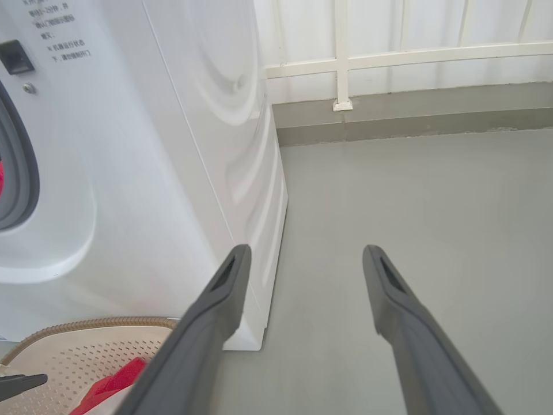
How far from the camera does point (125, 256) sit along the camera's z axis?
33.1cm

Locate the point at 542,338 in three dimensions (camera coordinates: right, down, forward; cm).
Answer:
(44.7, 21.8, 41.3)

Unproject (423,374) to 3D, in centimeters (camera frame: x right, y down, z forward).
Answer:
(3.2, 3.6, 5.6)

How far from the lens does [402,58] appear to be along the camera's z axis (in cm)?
102.2

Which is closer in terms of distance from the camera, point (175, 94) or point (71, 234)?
point (175, 94)

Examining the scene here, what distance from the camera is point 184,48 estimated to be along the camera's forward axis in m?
0.28

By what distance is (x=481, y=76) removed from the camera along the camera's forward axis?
1.12 metres

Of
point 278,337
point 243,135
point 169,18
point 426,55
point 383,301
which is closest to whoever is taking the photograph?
point 383,301

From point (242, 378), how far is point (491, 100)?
1.22 m

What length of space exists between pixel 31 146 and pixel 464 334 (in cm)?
64.1

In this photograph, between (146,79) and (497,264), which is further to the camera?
(497,264)

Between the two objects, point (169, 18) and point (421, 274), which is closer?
point (169, 18)

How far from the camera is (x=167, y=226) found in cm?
29.2

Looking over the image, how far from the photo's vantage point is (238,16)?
45.3 cm

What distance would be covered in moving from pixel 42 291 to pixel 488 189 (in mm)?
982

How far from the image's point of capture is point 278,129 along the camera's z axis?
3.612 feet

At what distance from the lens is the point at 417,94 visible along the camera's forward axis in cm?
113.8

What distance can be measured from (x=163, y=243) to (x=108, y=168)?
93 mm

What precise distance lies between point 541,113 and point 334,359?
1.08m

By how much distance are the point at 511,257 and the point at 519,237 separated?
73mm

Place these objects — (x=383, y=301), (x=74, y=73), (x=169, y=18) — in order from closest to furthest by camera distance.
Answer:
(x=383, y=301) < (x=74, y=73) < (x=169, y=18)

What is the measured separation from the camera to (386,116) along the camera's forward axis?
3.335 feet

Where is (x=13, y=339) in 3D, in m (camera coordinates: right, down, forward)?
(-0.525, 0.263, 0.556)
